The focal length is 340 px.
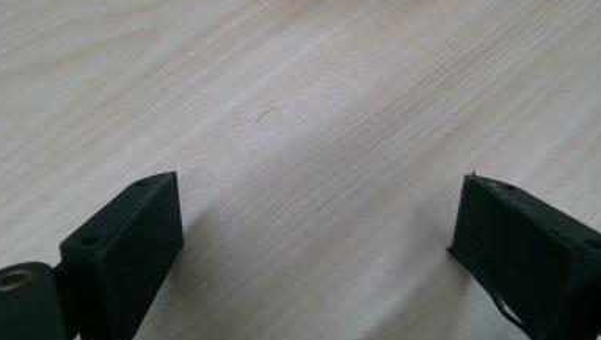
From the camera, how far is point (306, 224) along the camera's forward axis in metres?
0.106

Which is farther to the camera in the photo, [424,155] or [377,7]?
[377,7]

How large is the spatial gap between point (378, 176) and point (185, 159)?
6.5 cm

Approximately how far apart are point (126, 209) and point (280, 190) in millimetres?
50

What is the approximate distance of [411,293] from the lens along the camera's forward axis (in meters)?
0.098

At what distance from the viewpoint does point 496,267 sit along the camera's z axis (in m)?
0.077

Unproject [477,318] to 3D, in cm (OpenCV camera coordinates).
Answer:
(5.0, 4.2, 9.6)

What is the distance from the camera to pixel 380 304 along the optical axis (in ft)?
0.318

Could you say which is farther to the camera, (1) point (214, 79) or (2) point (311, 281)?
(1) point (214, 79)

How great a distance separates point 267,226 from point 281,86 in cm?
5.3

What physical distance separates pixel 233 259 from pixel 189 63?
0.077 metres

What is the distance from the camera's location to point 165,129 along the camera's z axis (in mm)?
119

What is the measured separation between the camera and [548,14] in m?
0.142

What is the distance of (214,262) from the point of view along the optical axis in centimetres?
10.1

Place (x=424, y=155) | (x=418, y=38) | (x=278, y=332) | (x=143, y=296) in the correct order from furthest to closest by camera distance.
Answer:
1. (x=418, y=38)
2. (x=424, y=155)
3. (x=278, y=332)
4. (x=143, y=296)

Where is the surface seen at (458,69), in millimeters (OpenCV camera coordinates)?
(60, -38, 130)

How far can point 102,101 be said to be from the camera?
123 mm

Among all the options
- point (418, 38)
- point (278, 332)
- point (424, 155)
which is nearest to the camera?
point (278, 332)

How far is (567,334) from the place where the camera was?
6.2 cm

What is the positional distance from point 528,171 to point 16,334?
0.135 metres

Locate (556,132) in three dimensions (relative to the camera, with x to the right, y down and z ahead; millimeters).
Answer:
(88, -13, 120)

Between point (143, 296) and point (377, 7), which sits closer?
point (143, 296)

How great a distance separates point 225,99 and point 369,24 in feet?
0.218
